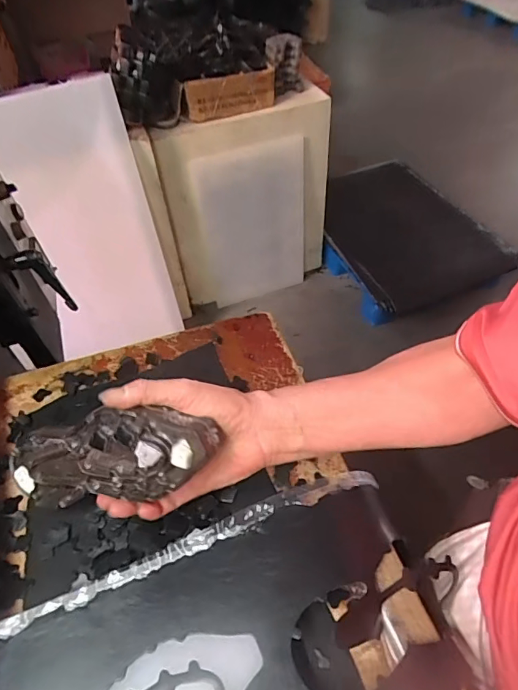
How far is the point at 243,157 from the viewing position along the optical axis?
4.942ft

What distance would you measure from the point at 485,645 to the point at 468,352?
0.231 meters

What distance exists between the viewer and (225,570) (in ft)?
1.201

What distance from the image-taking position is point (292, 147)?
150.7 centimetres

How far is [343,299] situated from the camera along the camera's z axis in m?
1.821

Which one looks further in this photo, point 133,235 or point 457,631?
point 133,235

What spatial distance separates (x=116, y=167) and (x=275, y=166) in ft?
1.720

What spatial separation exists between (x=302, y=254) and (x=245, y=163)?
18.86 inches

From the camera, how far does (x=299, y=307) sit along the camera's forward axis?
1828mm

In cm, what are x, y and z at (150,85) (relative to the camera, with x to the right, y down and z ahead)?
(-31.4, -75.4, 132.0)

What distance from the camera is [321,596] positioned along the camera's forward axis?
35.1 centimetres

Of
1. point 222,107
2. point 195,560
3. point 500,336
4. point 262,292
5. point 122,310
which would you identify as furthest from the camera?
point 262,292

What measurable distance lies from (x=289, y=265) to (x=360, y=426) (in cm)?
155.3

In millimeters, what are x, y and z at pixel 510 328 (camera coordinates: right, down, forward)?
(178, -12, 321)

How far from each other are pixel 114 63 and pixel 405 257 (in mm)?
1120

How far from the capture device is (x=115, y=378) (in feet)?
1.740

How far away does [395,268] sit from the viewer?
1.648 m

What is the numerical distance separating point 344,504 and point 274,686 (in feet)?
0.476

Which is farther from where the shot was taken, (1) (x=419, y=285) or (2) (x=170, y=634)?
(1) (x=419, y=285)

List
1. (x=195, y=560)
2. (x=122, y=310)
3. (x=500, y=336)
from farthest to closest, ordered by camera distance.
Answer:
1. (x=122, y=310)
2. (x=195, y=560)
3. (x=500, y=336)

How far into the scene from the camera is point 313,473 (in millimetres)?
453

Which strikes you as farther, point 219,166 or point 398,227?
point 398,227

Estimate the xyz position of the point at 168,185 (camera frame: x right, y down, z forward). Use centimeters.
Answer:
(-30.0, -52.7, 149.6)
